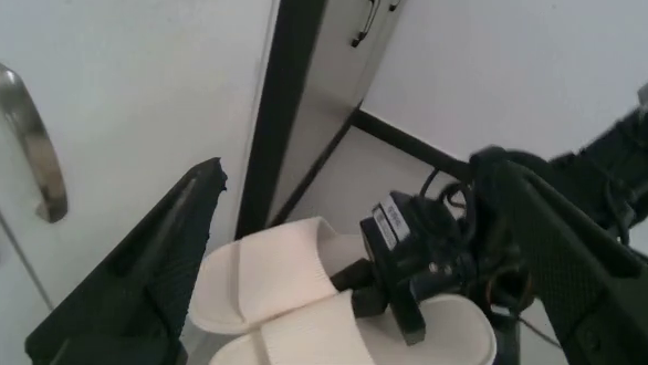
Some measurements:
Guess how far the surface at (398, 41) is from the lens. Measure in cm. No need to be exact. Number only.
93
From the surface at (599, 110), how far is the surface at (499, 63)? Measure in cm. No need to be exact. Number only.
27
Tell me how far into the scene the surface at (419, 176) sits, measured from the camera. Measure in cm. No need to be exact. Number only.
113
